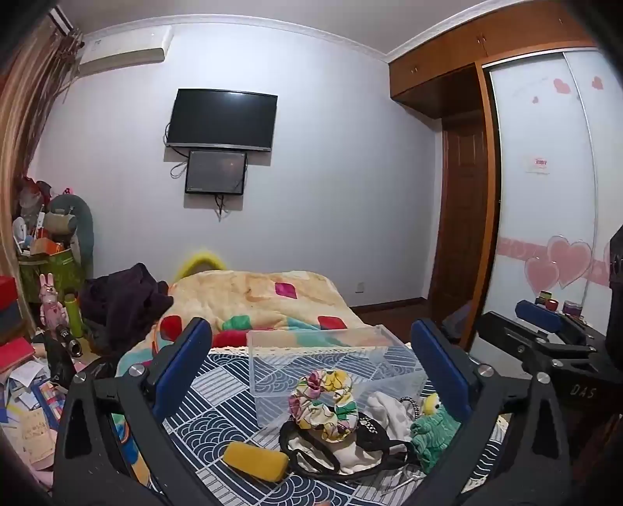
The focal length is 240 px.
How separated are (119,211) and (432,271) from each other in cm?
279.4

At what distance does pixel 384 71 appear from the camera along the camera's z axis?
1.738 meters

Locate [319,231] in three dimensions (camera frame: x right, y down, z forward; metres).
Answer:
(0.052, -0.156, 1.798)

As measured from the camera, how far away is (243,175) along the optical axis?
1449 millimetres

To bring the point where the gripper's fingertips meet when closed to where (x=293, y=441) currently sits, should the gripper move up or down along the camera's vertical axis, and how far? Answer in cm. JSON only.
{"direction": "down", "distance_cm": 17.9}

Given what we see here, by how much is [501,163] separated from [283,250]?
1.572 m

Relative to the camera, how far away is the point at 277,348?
43.2cm

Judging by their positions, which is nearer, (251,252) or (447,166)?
(251,252)

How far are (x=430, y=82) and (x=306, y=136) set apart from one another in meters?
1.103

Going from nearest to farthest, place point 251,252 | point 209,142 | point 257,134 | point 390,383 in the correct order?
point 390,383 < point 209,142 < point 257,134 < point 251,252

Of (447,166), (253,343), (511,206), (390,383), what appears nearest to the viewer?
(390,383)

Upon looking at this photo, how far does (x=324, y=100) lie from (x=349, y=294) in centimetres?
161.1

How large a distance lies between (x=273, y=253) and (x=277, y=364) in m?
1.336

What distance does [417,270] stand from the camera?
2.293m

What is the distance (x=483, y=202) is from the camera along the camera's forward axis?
165.3 cm

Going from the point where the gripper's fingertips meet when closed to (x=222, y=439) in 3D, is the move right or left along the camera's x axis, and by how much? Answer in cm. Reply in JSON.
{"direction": "left", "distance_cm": 10.9}

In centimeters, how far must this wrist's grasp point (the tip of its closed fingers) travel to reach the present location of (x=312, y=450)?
19.6

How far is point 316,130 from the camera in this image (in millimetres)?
1635

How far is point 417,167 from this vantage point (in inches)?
80.75

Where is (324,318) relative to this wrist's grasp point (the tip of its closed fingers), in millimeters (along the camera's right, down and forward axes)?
(40, 183, 636)

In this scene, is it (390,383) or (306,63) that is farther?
(306,63)

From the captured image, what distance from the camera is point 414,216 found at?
2.134m

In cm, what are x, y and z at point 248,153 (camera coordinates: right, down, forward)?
(-43.4, -67.2, 149.3)

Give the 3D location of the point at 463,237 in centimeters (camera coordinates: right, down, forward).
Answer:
(139.2, -13.6, 188.2)

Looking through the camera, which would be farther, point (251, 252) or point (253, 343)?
point (251, 252)

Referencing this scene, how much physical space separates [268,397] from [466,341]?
1.443m

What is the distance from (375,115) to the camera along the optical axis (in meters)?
1.787
